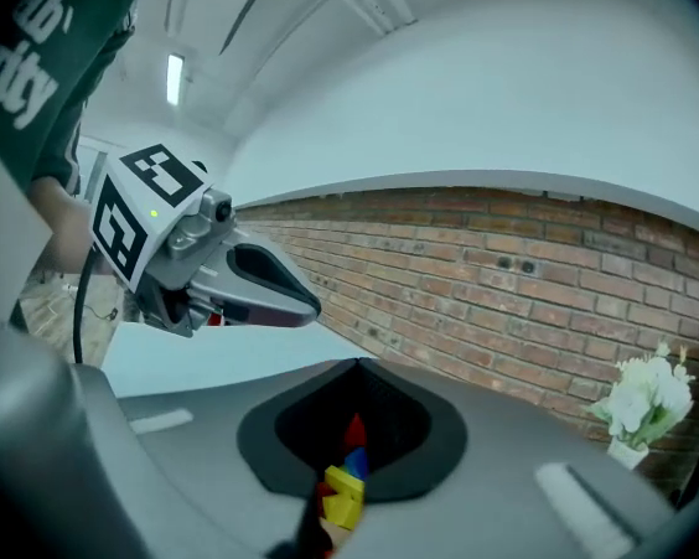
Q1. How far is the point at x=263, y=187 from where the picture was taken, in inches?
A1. 56 inches.

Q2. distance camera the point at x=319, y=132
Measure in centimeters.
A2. 97 centimeters.

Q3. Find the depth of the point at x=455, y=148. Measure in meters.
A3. 0.45 meters.

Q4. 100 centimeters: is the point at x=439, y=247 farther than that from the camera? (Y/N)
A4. N.

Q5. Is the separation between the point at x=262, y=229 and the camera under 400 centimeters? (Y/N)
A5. Y.

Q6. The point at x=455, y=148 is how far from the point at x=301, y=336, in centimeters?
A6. 87 centimeters.

